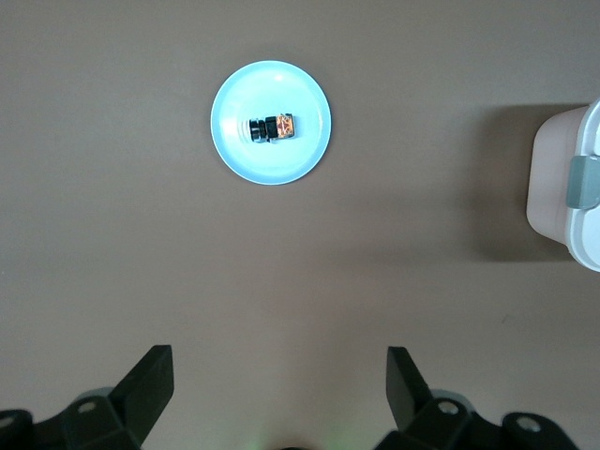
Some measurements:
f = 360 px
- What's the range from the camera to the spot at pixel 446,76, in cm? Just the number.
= 56.4
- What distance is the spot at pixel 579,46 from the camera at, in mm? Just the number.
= 555
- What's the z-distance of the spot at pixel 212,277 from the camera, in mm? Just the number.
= 631
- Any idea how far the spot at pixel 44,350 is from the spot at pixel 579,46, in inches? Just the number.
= 40.7
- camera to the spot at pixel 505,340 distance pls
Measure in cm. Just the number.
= 65.5
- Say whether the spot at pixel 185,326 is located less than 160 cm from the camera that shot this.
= Yes
